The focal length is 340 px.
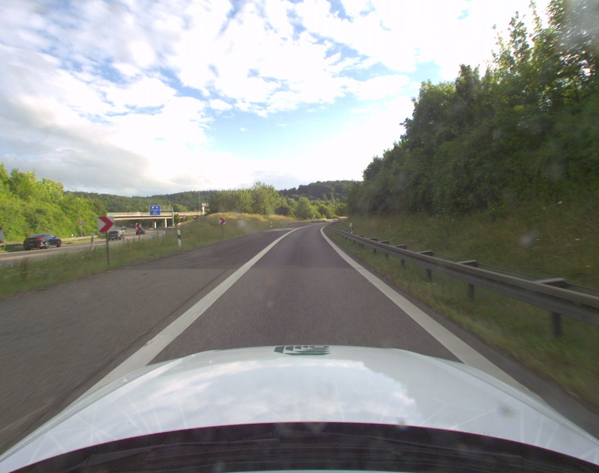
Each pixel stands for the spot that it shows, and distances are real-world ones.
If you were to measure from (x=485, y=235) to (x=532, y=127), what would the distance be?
32.9 ft

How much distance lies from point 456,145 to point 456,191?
2.70 metres

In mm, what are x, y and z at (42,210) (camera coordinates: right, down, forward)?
(-39070, -3923, 50594)

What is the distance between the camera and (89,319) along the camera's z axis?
5398mm

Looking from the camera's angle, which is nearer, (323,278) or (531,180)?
(323,278)

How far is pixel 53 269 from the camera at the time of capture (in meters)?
11.3

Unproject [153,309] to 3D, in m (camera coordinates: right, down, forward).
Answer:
(-2.54, 1.24, 5.89)

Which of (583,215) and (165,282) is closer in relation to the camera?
(165,282)

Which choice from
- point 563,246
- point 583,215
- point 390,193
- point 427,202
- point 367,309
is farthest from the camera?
point 390,193

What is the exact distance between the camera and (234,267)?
10.8m

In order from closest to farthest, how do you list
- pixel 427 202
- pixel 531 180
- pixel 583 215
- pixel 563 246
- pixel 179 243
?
pixel 563 246
pixel 583 215
pixel 531 180
pixel 179 243
pixel 427 202

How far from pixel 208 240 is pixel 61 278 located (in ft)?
48.9

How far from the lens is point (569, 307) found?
3.67 meters

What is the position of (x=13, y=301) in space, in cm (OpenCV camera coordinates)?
(-560, 124, 663)

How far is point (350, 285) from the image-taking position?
7683mm

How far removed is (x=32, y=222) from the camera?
162ft

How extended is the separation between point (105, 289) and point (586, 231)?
1208cm

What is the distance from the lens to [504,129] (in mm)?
15394

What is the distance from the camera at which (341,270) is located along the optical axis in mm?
9903

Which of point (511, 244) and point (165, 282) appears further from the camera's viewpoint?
point (511, 244)

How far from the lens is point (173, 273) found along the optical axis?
9.81 m

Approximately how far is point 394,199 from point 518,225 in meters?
20.5

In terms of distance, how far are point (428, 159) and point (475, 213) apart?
8316 millimetres
